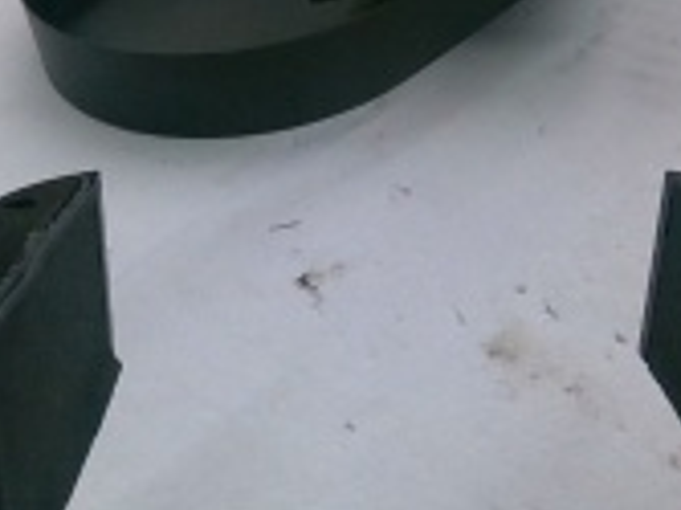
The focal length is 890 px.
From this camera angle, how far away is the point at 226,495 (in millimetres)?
183

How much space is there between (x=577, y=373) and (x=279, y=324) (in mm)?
69

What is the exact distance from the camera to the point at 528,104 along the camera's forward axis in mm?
266

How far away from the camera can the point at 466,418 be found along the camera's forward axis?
191mm

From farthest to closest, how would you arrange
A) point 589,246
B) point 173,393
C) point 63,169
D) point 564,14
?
point 564,14 > point 63,169 > point 589,246 > point 173,393

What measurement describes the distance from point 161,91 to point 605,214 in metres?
0.13

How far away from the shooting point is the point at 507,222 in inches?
9.09

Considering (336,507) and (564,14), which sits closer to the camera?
(336,507)

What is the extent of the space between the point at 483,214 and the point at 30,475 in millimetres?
170

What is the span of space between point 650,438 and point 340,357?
6.8 centimetres

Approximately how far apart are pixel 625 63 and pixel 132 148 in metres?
0.15

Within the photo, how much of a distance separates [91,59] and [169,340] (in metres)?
0.10

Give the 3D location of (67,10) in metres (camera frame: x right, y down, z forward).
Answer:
(-0.104, -0.093, 0.328)

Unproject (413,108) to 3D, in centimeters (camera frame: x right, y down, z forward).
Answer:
(2.2, -4.5, 27.0)

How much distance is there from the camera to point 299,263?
228mm

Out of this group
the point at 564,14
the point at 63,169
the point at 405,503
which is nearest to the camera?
the point at 405,503

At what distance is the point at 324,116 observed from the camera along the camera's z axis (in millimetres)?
270

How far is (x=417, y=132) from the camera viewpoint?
0.26 m

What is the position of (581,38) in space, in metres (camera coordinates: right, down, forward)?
(0.078, -0.070, 0.289)

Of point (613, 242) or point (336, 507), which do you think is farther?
point (613, 242)

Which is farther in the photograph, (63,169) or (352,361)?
(63,169)

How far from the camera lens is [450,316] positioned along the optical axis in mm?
211

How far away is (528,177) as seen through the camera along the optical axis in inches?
9.57
